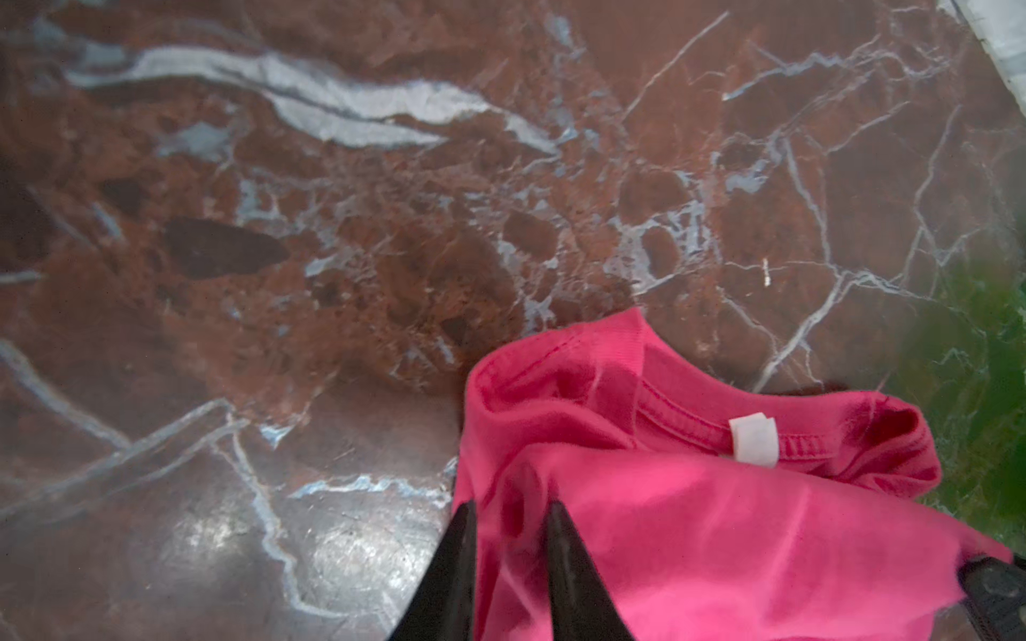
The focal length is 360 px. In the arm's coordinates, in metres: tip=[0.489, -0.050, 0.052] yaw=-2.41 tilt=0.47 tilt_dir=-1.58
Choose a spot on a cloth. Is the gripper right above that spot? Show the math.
Cloth: pixel (578, 385)
Spot straight below the gripper: (508, 526)
Error right in the picture ≈ 0.035 m
Error up in the picture ≈ 0.025 m
Picture right, in the arm's axes = (cos(yaw), sin(yaw)) = (cos(-2.41), sin(-2.41)) = (-0.744, -0.668)
Picture up, in the arm's axes = (-sin(yaw), cos(yaw)) = (0.668, -0.744)
Move = error right × picture right + error up × picture up = 0.035 × (-0.744, -0.668) + 0.025 × (0.668, -0.744) = (-0.009, -0.042) m
Target = tip + move = (0.489, -0.050) + (-0.009, -0.042) = (0.480, -0.092) m
Length of the move = √((-0.009)² + (-0.042)²) = 0.043 m
Lined up (within 0.02 m)? 0.043 ≥ 0.02, so no
